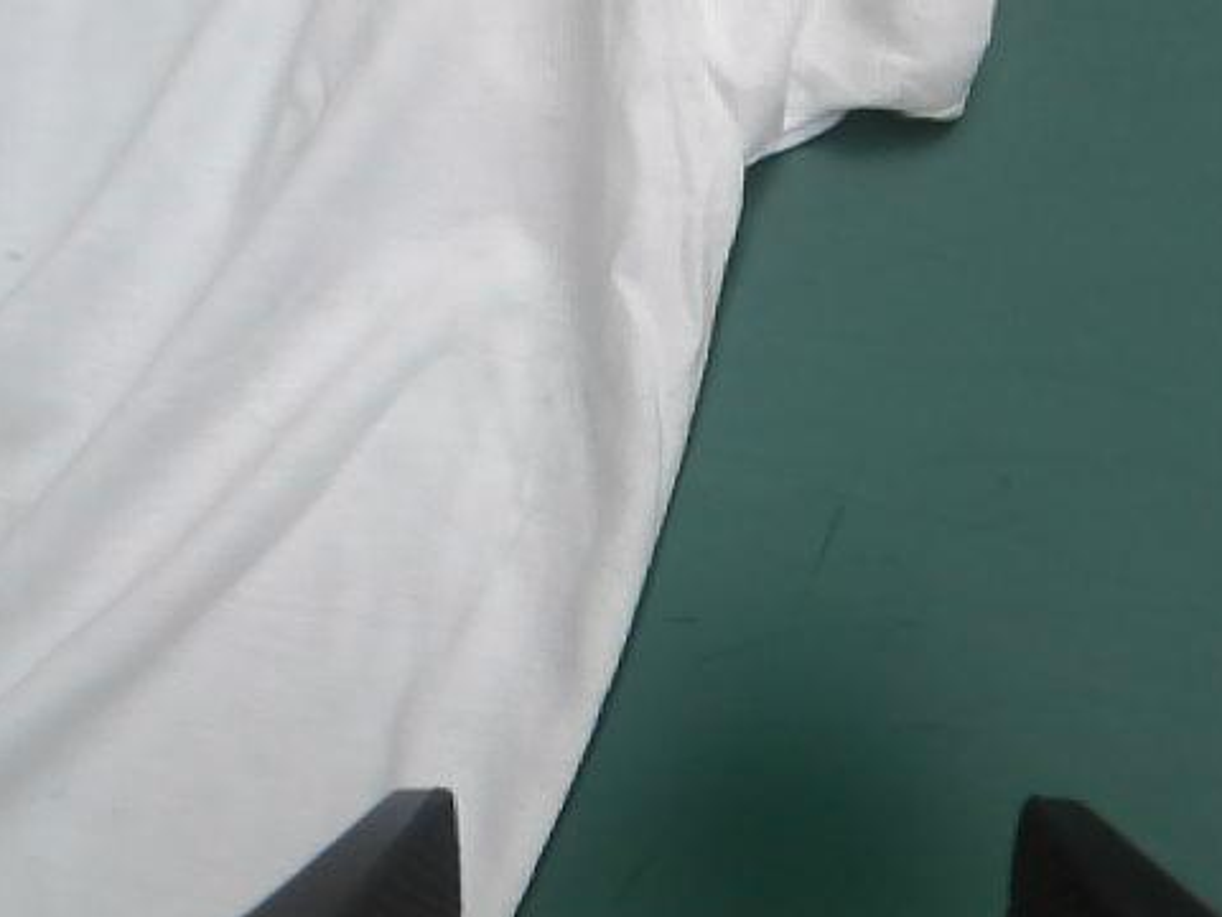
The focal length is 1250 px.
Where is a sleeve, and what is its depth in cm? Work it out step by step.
Pixel: (793, 62)
Edges: (714, 80), (971, 80)
Size in the image = 971 - 714 = 257 px
Actual size ≈ 5.4 cm
Distance from the camera = focal length × actual size / size in the image = 1250 × 5.4 / 257 = 26.3 cm
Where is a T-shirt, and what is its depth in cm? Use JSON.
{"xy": [311, 304], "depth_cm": 26.4}
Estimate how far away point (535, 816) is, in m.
0.254
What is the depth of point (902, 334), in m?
0.267
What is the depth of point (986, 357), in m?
0.265
